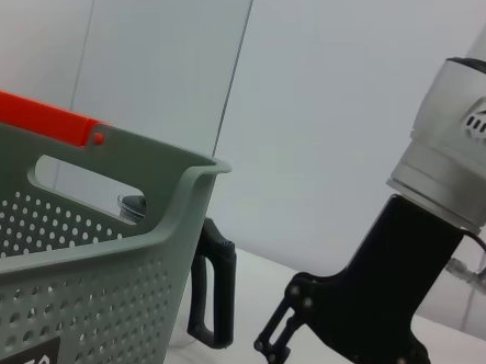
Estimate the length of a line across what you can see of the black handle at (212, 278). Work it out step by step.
Real size ≈ 10.4 cm
Opposite edges: (210, 346), (214, 224)
Size in the image = √((214 − 210)² + (346 − 224)²) = 122 px
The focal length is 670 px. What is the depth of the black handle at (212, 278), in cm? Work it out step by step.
Distance from the camera = focal length × real size / size in the image = 670 × 10.4 / 122 = 57.1 cm
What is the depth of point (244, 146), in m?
1.002
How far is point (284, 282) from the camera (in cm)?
87.9
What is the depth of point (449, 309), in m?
0.884
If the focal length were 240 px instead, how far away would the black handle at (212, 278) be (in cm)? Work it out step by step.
Distance from the camera = focal length × real size / size in the image = 240 × 10.4 / 122 = 20.5 cm
